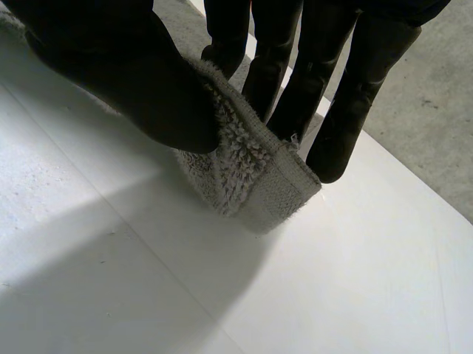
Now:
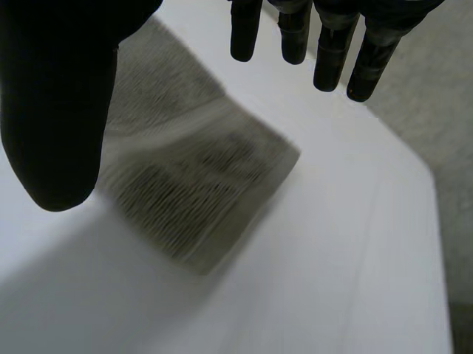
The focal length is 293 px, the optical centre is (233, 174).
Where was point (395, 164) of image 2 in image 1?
[444, 226]
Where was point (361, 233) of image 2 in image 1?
[438, 328]
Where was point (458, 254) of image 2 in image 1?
out of view
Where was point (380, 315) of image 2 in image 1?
out of view
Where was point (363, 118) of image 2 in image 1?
[398, 173]
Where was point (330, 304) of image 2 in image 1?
out of view
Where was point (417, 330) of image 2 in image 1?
out of view
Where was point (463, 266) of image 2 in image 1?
out of view
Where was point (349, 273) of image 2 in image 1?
out of view
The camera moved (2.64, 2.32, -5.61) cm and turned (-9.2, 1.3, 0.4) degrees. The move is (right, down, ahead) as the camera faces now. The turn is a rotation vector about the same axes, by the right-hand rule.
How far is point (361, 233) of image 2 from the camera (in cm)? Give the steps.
In image 1: (438, 328)
Lens distortion: small
Corrected for the turn = (438, 328) rotated by (9.2, -1.3, -0.4) degrees = (416, 269)
Disparity in x = 416 − 361 = 55 px
Pixels from centre = 416 − 233 = 183 px
Depth = (focal length × move right − pixels from centre × move ahead) ÷ disparity = (293 × 2.64 − 183 × (-5.61)) ÷ 55 = (773.52 − (-1026.63)) ÷ 55 = 1800.15 ÷ 55 = 32.7 cm
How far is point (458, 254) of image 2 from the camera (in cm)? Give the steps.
In image 1: out of view, so can't triangulate
Estimated depth ≈ 67.1 cm
